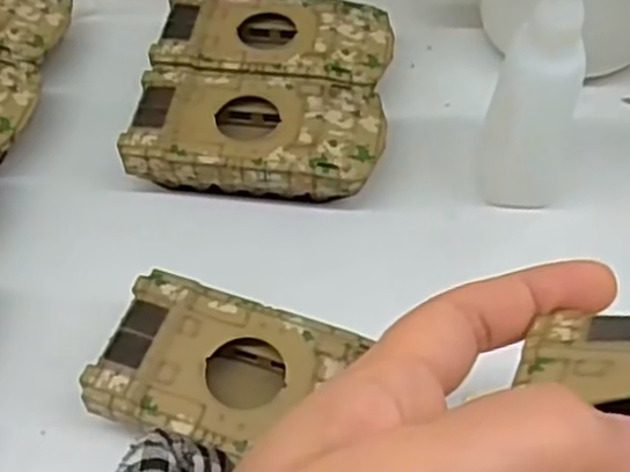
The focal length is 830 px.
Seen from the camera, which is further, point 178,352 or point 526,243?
point 526,243

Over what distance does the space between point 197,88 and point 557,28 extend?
0.14 m

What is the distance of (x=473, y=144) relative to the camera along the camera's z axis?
335 millimetres

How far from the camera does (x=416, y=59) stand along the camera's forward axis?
0.37 m

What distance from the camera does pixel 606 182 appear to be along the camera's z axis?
328mm

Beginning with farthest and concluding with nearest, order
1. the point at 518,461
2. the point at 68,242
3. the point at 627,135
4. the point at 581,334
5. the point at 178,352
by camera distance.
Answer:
1. the point at 627,135
2. the point at 68,242
3. the point at 178,352
4. the point at 581,334
5. the point at 518,461

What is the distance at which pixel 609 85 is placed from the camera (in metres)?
0.36

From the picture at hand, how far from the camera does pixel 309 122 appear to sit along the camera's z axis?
1.037 feet

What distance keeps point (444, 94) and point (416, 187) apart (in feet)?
0.17

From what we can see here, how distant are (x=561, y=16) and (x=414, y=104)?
9.4 cm

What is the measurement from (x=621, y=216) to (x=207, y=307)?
161 mm

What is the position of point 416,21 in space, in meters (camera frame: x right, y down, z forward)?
(0.046, -0.099, 0.383)

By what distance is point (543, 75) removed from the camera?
27.8cm

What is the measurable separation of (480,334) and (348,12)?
0.635 feet

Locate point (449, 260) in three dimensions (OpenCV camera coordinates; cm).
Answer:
(5.0, 0.9, 31.2)

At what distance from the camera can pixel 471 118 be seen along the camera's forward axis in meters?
0.34

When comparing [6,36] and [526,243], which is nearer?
[526,243]

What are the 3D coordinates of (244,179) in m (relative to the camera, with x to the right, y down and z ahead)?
(-0.026, -0.021, 0.308)

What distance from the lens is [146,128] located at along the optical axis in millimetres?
313

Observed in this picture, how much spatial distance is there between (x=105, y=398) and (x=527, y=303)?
4.95 inches

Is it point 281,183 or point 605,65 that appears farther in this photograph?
point 605,65

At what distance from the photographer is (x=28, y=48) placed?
349mm

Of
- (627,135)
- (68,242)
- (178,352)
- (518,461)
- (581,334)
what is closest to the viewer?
(518,461)
